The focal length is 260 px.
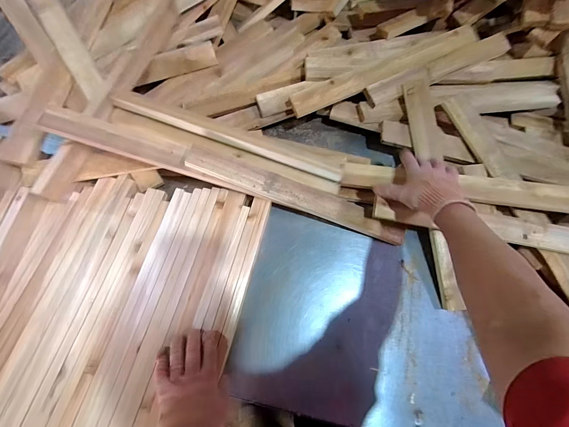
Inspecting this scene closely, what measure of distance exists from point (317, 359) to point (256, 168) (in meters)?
0.397

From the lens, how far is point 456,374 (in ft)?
1.708

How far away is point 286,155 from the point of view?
1.904ft

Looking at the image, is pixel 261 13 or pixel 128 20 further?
pixel 261 13

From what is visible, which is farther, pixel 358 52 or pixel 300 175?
pixel 358 52

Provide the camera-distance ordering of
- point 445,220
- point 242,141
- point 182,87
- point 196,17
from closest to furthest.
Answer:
point 445,220 < point 242,141 < point 182,87 < point 196,17

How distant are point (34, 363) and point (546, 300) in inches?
29.03

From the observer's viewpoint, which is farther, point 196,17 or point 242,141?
point 196,17

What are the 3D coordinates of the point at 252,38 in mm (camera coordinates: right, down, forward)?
(-88, -473, 714)

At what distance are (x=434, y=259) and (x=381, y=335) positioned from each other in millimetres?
201

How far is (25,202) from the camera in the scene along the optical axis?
501 mm

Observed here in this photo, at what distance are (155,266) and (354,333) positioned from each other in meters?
0.416

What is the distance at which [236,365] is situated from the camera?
1.640 feet

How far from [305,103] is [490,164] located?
43.3cm

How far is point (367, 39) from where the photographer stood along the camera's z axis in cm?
74.7

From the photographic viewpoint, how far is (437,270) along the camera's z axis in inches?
22.47

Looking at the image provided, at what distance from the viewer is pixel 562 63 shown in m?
0.746

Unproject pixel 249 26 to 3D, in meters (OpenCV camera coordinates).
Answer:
(-0.102, -0.542, 0.762)

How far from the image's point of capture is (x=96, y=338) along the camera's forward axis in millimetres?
465

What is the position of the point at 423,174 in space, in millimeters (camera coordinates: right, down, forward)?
(256, -72, 485)

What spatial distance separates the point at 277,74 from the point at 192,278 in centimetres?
51.9

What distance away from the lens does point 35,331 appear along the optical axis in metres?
0.468

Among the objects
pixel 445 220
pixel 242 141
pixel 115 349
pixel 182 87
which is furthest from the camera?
pixel 182 87
